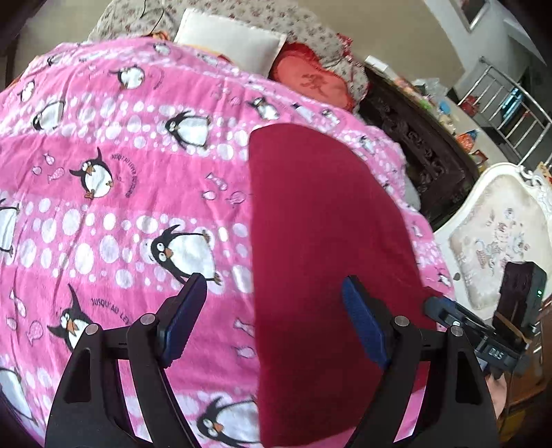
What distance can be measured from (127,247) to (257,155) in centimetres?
16.1

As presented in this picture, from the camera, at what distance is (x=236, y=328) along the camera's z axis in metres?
0.141

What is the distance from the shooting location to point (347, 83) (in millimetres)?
845

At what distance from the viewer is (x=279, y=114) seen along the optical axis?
265 millimetres

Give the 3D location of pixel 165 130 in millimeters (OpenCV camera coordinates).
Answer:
(-114, -102, 188)

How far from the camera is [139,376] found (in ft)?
0.133

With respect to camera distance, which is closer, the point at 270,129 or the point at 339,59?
the point at 270,129

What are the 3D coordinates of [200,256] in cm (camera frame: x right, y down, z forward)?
(-5.7, 2.4, 15.9)

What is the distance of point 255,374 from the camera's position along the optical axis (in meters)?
0.126

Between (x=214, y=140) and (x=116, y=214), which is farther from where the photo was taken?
(x=214, y=140)

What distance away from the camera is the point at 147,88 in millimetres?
171

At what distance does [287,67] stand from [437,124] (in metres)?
0.753

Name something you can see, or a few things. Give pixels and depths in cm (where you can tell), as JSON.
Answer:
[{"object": "white upholstered chair", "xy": [497, 234]}, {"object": "pink penguin blanket", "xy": [120, 206], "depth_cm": 14.3}, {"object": "red heart cushion", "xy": [310, 82], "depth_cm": 68.7}, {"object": "dark red garment", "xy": [328, 241]}, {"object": "white pillow", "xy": [234, 43]}]

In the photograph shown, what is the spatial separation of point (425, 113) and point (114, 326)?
1.264 m

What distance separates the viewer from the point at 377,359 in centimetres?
6.0

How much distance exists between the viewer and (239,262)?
0.564ft

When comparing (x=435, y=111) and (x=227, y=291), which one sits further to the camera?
(x=435, y=111)

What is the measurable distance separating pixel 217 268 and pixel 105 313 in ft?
0.311
